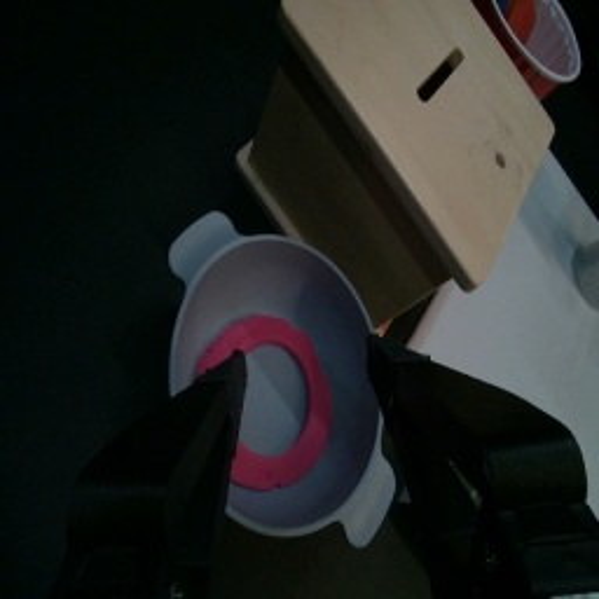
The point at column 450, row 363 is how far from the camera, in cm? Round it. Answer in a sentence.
I'd estimate 30 cm.
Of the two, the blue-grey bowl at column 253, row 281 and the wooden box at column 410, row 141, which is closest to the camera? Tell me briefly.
The wooden box.
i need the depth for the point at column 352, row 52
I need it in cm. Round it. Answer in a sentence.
I'd estimate 20 cm.
